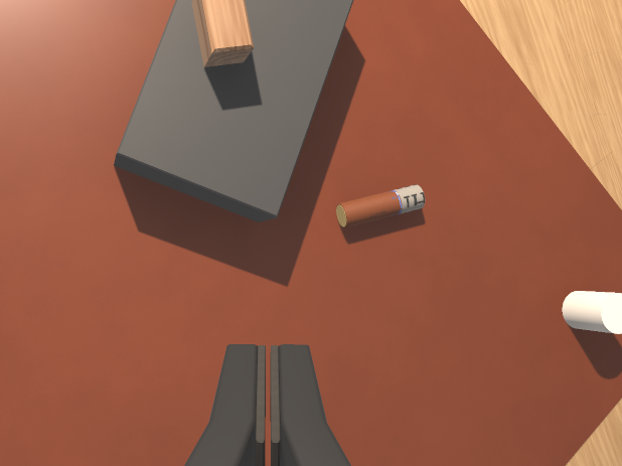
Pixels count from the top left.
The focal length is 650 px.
> How far must the end effector move forward until its tips are level with the battery in millimetres?
225
> Tool tip moves 100 mm along its heading. Still short of the box at (234, 107) afterwards?
yes
> Along the gripper's pointing direction, how far is the fingertip plane from the block at (222, 31) in millimetres?
197
